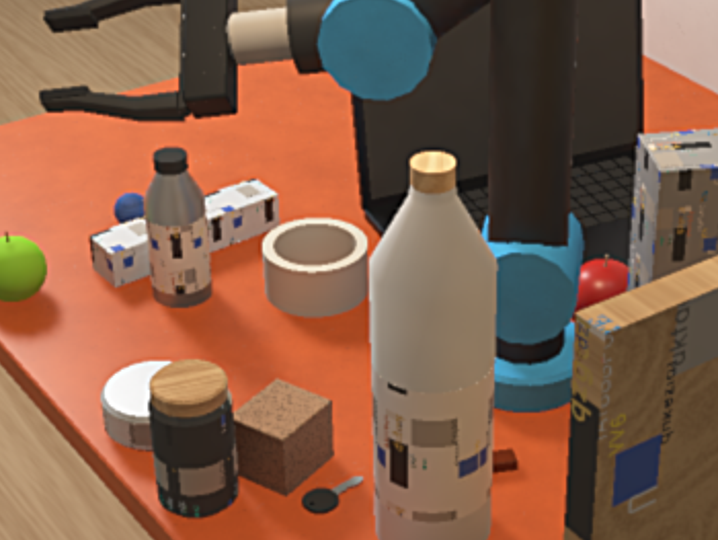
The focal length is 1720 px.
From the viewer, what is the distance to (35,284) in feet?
5.137

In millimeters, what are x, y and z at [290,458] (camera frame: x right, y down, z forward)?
(-53, 145, 1321)

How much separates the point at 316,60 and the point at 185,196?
0.247 meters

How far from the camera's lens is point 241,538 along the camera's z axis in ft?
4.241

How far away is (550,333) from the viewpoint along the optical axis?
4.529 ft

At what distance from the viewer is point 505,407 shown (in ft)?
4.642

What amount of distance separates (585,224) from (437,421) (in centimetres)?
51.5

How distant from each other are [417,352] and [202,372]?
19.8cm

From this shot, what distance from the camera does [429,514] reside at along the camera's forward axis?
1.237 meters

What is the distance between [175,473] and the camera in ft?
4.223

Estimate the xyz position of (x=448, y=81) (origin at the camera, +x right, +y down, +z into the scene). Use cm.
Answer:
(8.7, -18.5, 168.2)

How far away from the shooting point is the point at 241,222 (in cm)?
165.9

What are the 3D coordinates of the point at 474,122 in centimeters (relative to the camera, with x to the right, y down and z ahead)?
(11.5, -14.7, 170.8)

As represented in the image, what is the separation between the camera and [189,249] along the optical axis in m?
1.541

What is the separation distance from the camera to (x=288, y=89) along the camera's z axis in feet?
6.422
